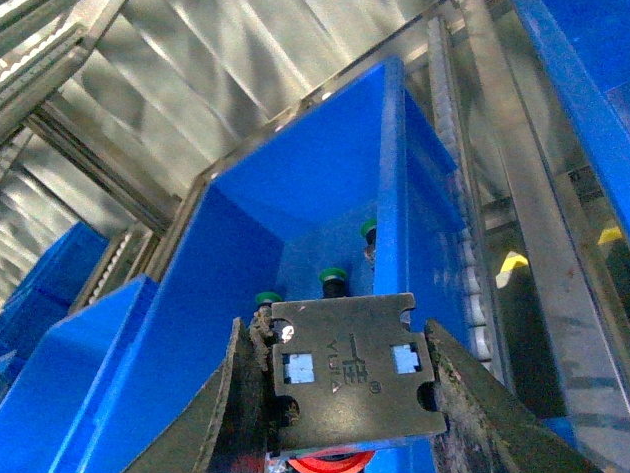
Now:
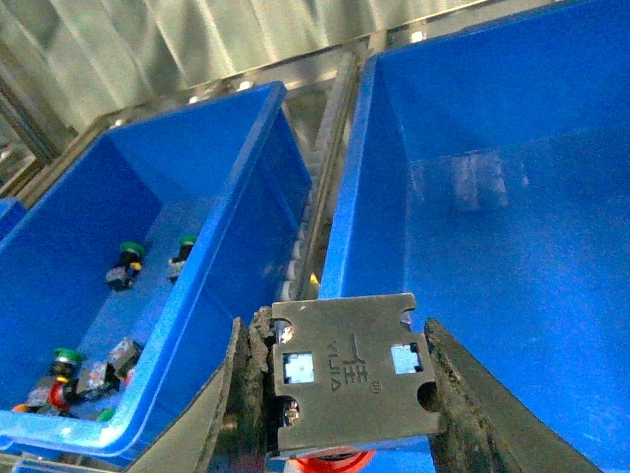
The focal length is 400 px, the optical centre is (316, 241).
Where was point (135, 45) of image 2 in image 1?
[211, 97]
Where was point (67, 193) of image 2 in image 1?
[191, 256]
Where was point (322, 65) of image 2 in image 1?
[407, 44]
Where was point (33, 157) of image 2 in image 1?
[150, 232]
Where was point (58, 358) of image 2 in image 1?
hidden
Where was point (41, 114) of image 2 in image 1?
[148, 190]
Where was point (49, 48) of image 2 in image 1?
[141, 129]
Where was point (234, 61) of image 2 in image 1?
[309, 77]
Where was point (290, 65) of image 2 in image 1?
[369, 58]
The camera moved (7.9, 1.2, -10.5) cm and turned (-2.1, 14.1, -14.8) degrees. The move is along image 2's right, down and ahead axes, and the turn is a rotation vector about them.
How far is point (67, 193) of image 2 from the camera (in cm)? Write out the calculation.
In image 1: (191, 256)
Lens distortion: small
With the camera's turn undone = (191, 256) rotated by (2.1, -14.1, 14.8) degrees = (75, 192)
Shift in x = 75 - 67 = 8 px, too small to triangulate
Estimated depth ≈ 59.4 cm
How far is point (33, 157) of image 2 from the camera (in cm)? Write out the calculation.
In image 1: (150, 232)
Lens distortion: small
With the camera's turn undone = (150, 232) rotated by (2.1, -14.1, 14.8) degrees = (30, 152)
Shift in y = 152 - 157 = -5 px, too small to triangulate
Estimated depth ≈ 124.3 cm
